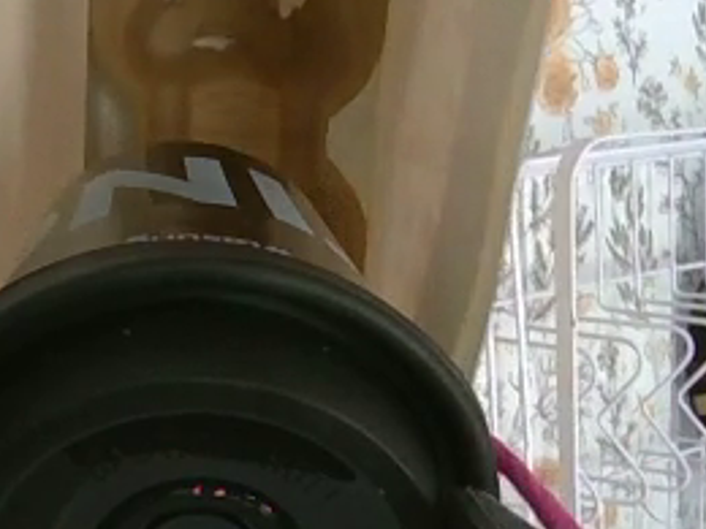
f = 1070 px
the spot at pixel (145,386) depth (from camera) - 126 millimetres
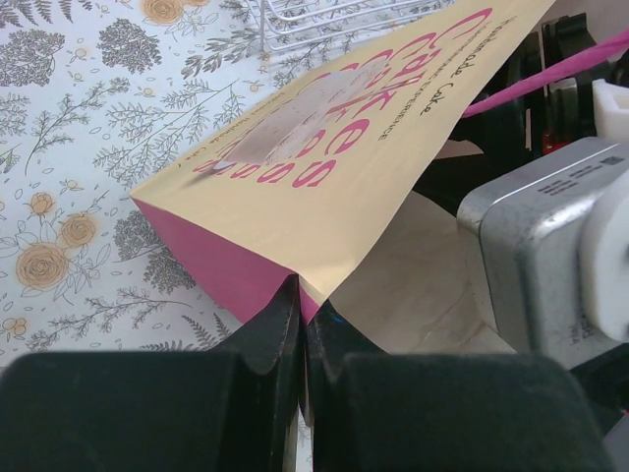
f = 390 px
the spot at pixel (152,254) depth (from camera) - 352 millimetres
